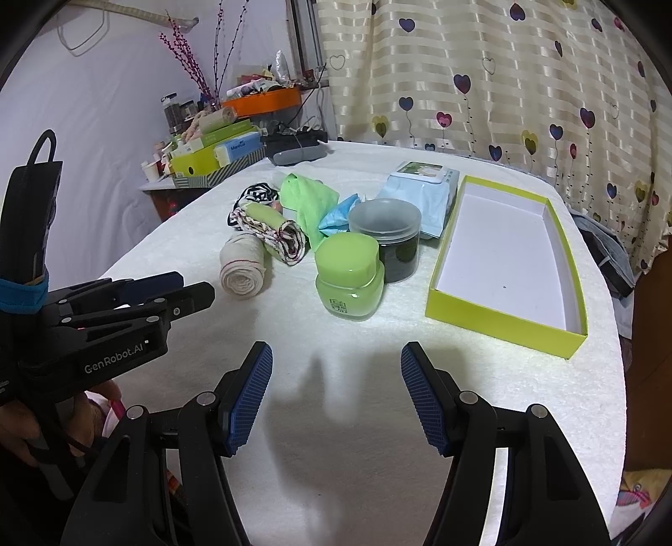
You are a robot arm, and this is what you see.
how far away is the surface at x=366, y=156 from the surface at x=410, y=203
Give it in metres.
approx. 0.375 m
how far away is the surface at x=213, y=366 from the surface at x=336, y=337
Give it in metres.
approx. 0.111 m
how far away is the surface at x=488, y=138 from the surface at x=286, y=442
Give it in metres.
approx. 0.814 m
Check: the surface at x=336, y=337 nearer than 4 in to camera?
no
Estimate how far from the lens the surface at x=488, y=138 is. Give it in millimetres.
approx. 561 mm
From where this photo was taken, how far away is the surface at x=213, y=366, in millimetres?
approx. 200 mm
